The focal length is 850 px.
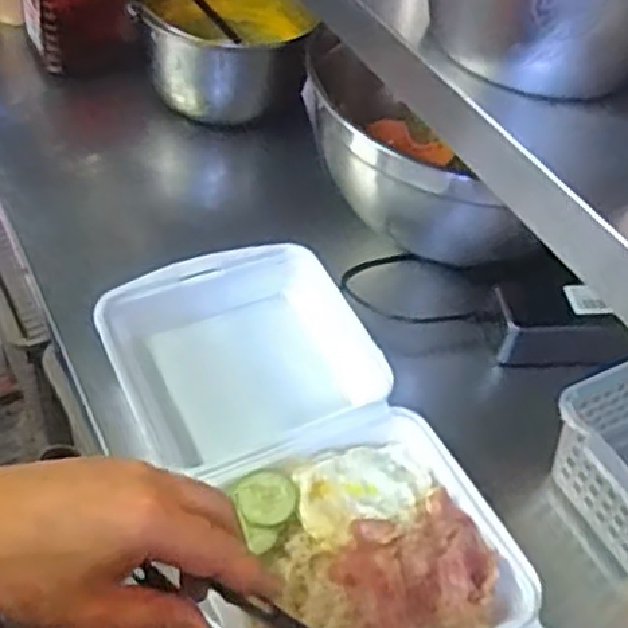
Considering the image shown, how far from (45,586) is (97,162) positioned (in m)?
0.694

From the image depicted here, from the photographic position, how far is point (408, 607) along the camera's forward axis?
0.554 metres

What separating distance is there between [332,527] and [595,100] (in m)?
0.312

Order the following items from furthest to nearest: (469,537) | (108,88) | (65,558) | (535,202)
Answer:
(108,88) → (469,537) → (535,202) → (65,558)

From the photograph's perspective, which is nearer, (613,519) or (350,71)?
(613,519)

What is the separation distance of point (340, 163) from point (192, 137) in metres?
0.231

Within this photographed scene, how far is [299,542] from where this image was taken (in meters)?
0.574

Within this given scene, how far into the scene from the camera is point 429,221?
2.417 feet

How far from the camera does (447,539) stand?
0.580 meters

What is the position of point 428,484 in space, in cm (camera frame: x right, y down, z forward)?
(7.8, 11.3, 61.4)

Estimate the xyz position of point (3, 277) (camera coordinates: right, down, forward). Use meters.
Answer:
(-0.451, -0.057, 1.228)

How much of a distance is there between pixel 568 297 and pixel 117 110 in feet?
1.764

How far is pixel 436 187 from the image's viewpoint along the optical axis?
0.692 m

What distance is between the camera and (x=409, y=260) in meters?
0.790

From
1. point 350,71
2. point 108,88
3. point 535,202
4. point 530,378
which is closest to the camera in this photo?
point 535,202

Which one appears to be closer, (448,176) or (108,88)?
(448,176)

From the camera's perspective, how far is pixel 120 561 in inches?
14.95

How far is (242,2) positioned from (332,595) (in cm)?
66.5

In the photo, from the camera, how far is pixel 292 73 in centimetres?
88.1

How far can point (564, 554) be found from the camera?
661 millimetres

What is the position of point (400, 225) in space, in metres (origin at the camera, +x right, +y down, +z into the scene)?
(0.078, -0.083, 0.765)

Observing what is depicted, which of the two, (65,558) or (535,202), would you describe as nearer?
(65,558)

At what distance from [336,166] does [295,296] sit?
0.433 ft
